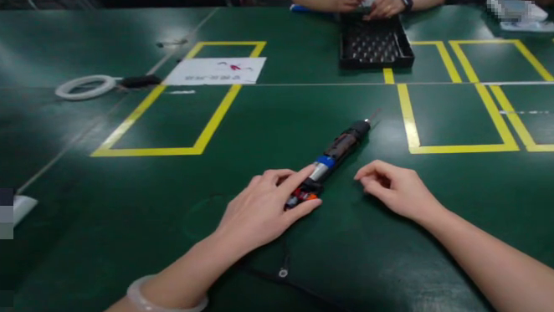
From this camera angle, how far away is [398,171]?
0.998 ft

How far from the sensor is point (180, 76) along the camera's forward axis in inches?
31.15

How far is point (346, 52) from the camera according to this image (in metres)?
0.723

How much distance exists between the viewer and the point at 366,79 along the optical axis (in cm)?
61.8

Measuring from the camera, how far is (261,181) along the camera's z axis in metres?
0.370

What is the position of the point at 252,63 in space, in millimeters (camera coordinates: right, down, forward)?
(-49, -316, 771)

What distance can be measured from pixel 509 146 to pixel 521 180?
8.9 cm

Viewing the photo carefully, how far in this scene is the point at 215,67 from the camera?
0.792 meters

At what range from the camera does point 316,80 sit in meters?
0.657

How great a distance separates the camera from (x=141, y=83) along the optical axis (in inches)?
31.99

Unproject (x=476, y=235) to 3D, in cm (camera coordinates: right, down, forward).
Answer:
(20.9, 11.5, 23.0)

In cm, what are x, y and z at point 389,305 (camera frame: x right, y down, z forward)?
(11.4, 21.3, 24.9)

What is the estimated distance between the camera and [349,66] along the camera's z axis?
2.214ft
